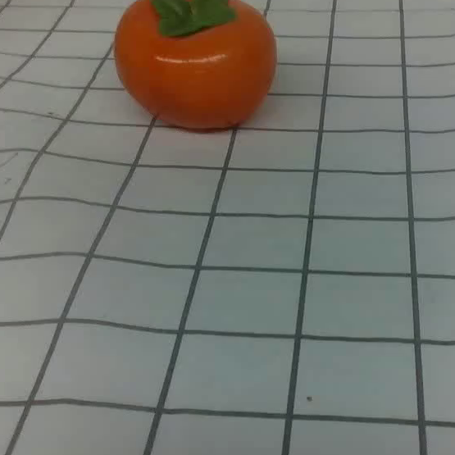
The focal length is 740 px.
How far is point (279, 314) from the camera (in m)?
0.309
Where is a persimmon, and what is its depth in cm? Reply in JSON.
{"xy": [193, 36], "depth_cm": 37.7}
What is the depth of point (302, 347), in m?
0.296
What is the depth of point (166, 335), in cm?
30.1
